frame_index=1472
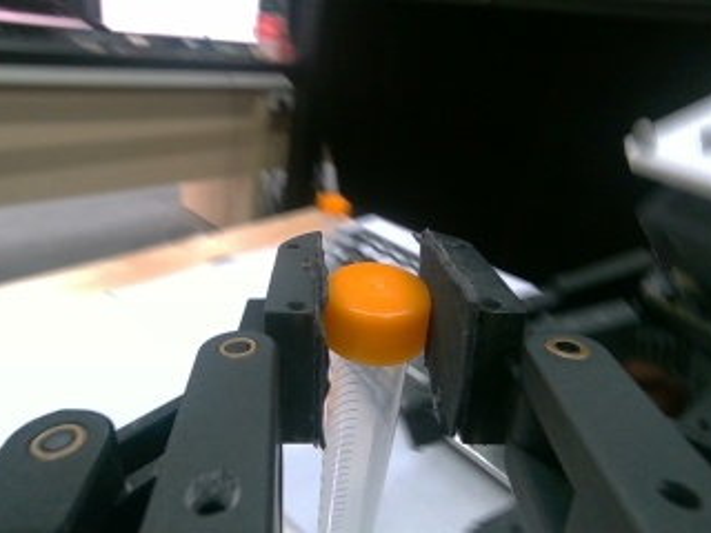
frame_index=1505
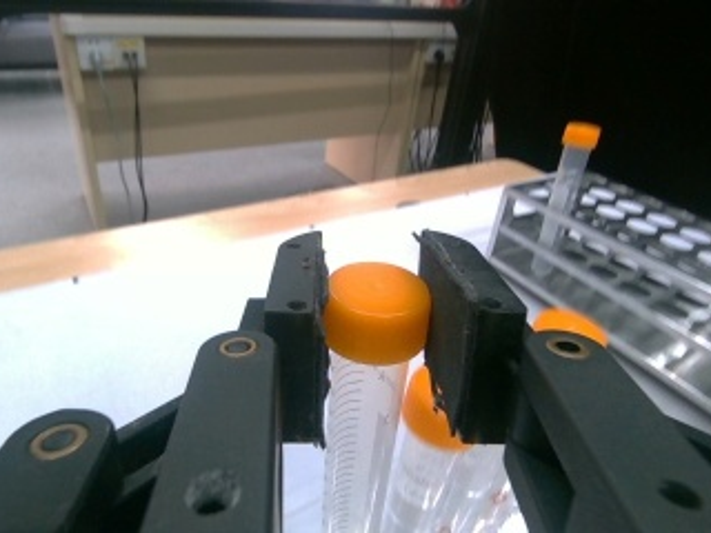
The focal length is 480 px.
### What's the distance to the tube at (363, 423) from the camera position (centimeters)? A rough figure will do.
about 10 centimetres

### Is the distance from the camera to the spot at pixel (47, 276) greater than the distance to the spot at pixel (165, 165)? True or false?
false

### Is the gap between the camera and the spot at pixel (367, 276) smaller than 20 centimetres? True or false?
true

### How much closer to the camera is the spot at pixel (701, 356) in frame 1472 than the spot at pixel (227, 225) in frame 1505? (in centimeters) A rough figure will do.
31 centimetres

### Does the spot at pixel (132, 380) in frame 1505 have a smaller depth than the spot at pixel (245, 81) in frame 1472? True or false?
true

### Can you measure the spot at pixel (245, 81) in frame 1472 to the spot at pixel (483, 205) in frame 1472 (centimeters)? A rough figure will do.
about 97 centimetres

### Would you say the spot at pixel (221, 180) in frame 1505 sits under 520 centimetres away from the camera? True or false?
true

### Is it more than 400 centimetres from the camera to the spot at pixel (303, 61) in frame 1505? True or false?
false

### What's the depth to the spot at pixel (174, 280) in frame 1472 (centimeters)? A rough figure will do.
about 47 centimetres

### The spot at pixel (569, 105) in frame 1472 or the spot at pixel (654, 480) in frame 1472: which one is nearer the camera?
the spot at pixel (654, 480) in frame 1472

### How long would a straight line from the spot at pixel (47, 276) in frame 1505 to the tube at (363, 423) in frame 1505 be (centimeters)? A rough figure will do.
about 36 centimetres

